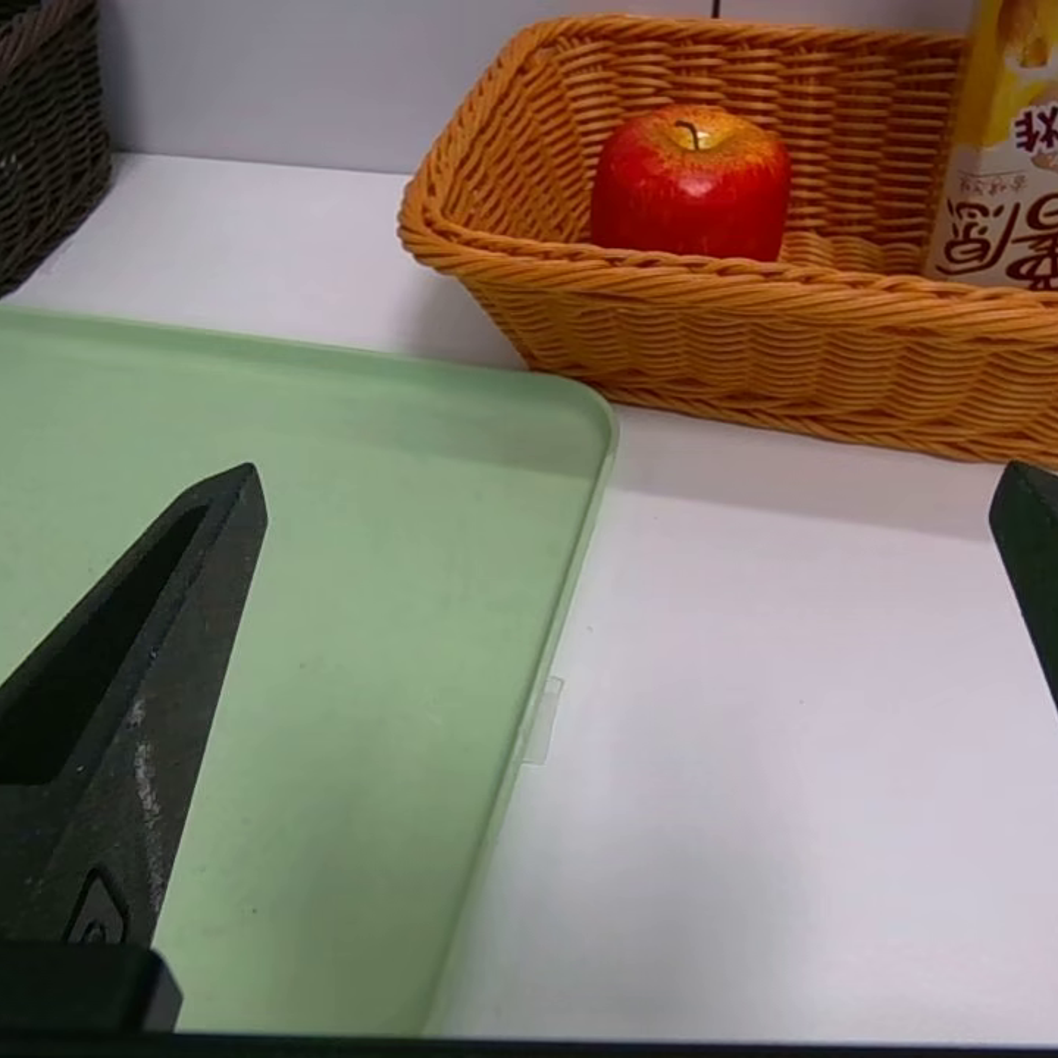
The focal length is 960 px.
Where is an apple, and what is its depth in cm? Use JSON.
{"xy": [694, 166], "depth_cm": 35.4}
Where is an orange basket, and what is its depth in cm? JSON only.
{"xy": [819, 343], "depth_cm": 32.4}
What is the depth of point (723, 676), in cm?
31.0
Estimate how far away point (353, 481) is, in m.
0.376
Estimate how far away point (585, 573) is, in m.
0.343
